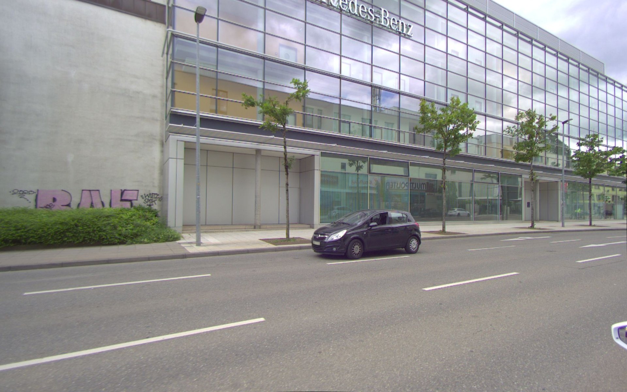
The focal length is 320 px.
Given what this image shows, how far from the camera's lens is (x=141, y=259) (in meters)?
9.26

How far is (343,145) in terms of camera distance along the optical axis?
64.0 ft

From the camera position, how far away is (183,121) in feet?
48.9

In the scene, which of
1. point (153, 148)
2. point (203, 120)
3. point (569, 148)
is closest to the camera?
point (203, 120)

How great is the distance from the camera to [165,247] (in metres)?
10.7

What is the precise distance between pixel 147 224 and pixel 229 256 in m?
4.99

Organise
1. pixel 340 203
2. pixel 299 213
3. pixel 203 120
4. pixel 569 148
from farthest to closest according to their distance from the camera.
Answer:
pixel 340 203 → pixel 569 148 → pixel 299 213 → pixel 203 120

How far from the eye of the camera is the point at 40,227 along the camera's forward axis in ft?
34.7

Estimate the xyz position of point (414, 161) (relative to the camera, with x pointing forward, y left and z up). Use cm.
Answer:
(2314, -707, 256)

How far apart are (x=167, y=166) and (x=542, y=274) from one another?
46.7 feet

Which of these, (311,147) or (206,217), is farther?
(311,147)

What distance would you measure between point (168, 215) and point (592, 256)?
620 inches

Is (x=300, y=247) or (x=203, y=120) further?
(x=203, y=120)

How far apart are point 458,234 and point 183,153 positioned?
48.6ft

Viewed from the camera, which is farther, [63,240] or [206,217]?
[206,217]

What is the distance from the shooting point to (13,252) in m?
9.67

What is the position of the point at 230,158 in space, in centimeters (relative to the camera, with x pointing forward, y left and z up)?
(1792, 478, 212)

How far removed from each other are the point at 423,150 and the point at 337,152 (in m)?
7.24

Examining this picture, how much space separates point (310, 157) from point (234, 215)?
5522 millimetres

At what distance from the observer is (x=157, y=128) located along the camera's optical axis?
17.2 metres

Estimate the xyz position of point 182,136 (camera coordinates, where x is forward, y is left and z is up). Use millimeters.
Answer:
(14965, 6210, 2793)

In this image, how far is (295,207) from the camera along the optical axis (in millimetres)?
19923

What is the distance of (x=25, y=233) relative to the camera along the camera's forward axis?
10.2 m
